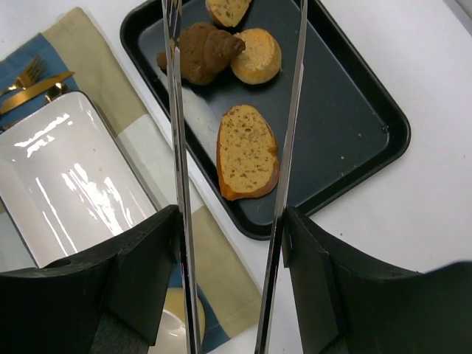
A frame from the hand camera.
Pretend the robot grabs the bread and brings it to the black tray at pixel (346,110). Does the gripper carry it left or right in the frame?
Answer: Right.
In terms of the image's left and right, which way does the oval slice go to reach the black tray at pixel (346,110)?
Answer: Right.
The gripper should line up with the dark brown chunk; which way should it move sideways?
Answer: Left.
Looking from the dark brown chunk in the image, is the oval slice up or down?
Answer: Down.
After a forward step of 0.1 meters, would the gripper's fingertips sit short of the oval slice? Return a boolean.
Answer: True
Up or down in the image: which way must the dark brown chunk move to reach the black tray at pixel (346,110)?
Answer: Down.
